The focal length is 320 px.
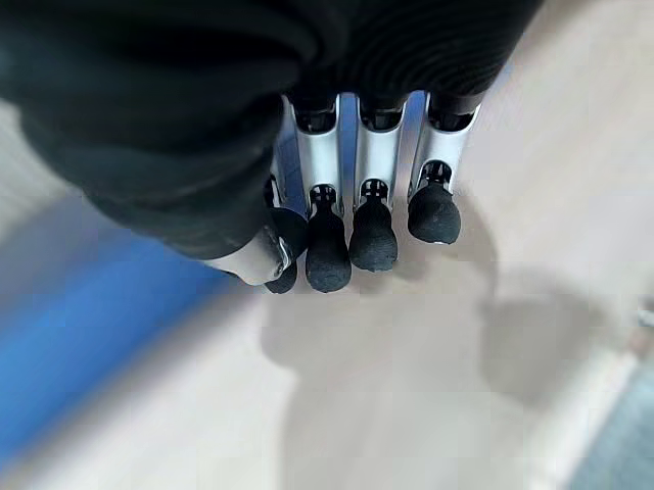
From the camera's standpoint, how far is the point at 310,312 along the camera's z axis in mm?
157

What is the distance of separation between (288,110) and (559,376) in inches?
4.97

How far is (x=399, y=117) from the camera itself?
0.115 meters

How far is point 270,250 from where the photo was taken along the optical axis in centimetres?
9.4

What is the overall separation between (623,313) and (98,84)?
144 millimetres

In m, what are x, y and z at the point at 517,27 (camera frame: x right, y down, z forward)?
(0.040, -0.045, 0.061)

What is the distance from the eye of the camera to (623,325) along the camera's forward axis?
99mm

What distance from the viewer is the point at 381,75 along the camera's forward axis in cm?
7.1

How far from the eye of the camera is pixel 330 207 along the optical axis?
12.5cm

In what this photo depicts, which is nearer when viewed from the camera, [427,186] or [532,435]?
[532,435]

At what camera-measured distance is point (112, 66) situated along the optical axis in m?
0.038

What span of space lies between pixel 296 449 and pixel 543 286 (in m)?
0.106

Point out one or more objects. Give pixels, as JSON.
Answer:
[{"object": "folder", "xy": [92, 316]}]

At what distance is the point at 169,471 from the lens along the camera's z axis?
13.5cm

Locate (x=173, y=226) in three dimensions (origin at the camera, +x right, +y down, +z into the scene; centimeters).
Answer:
(-2.6, -0.6, 6.0)

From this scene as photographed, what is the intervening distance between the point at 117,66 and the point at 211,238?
0.036 metres

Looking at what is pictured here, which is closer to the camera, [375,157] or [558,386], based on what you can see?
[558,386]

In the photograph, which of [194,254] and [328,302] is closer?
[194,254]
